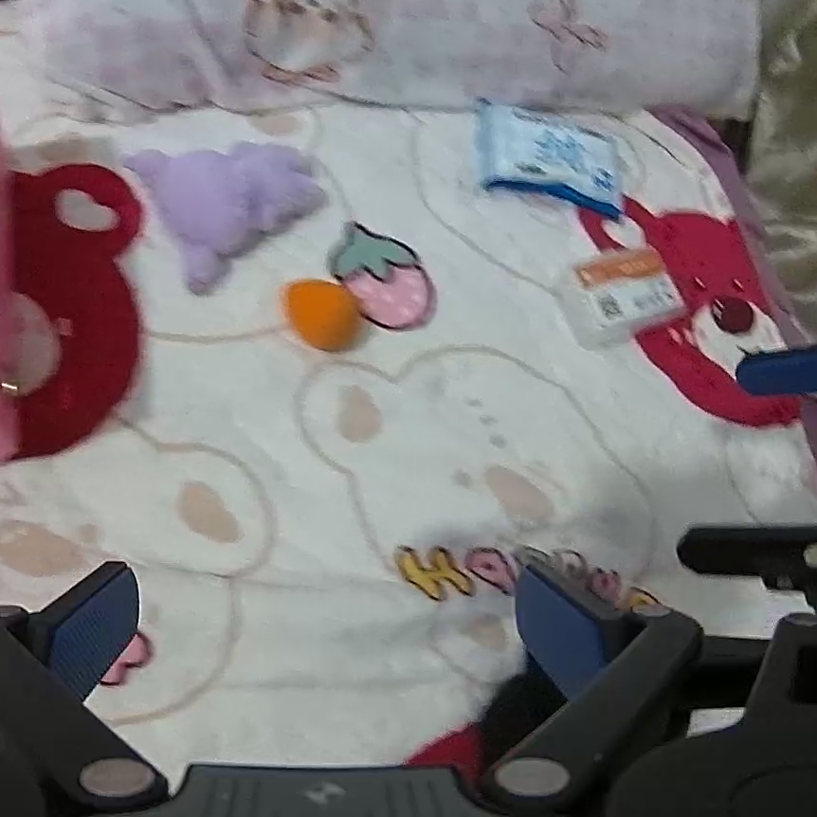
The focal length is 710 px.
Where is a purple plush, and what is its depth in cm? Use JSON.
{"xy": [232, 208], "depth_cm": 42.9}
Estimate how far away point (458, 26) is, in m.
0.47
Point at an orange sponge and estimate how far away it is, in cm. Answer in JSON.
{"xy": [324, 312], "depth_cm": 41.8}
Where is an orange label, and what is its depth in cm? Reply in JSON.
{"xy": [626, 293], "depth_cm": 46.5}
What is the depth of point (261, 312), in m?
0.44
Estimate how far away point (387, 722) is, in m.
0.36
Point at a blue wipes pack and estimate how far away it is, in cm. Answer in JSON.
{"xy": [550, 155], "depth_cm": 51.2}
